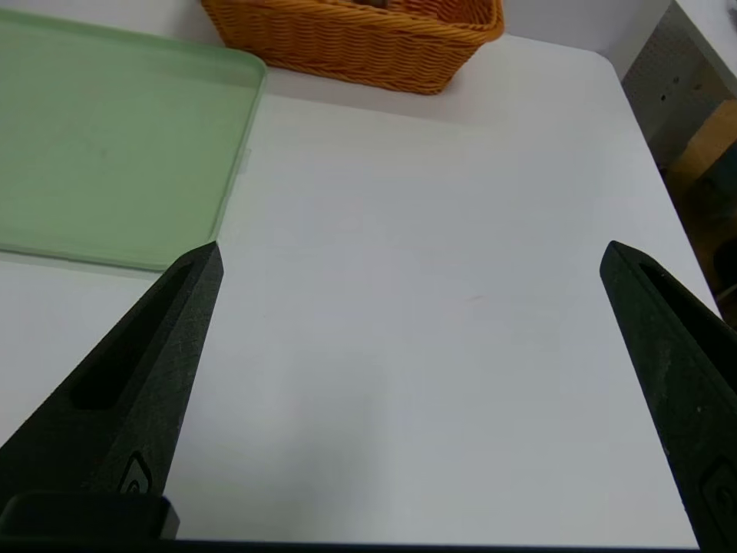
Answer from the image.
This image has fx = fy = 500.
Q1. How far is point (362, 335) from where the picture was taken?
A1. 33.6 cm.

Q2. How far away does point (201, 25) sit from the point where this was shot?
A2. Depth: 51.9 cm.

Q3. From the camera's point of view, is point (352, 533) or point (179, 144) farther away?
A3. Farther: point (179, 144)

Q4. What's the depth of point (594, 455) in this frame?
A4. 31.1 cm.

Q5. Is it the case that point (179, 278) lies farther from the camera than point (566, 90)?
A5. no

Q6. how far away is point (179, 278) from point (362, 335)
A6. I'd say 24.0 cm.

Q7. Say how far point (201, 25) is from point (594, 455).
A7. Close to 53.3 cm.

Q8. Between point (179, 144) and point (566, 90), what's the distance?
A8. They're about 42.3 cm apart.

